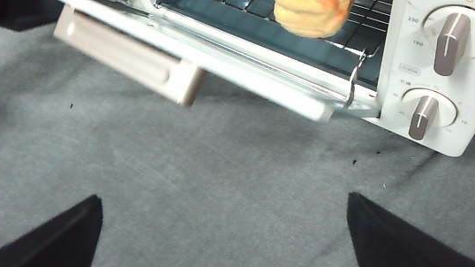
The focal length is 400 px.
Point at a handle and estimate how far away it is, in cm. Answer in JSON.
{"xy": [173, 77], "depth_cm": 24.8}
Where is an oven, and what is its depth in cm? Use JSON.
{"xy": [410, 65], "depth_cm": 26.3}
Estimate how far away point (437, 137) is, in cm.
30.3
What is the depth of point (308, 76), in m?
0.361
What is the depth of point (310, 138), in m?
0.378
